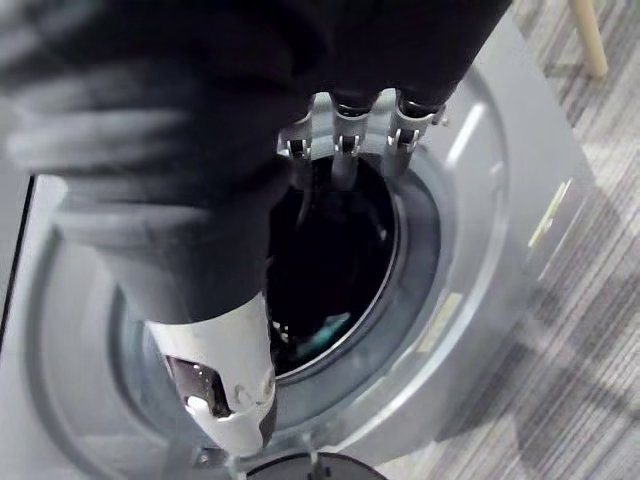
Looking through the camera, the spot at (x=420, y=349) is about 444 millimetres away.
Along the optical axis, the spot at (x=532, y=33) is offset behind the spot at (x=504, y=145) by 221 millimetres.
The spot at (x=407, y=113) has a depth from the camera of 106 millimetres.
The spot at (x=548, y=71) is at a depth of 548 millimetres.
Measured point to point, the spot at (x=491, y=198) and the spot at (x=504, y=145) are 67 millimetres apart.
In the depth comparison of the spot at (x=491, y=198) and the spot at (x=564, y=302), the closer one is the spot at (x=491, y=198).
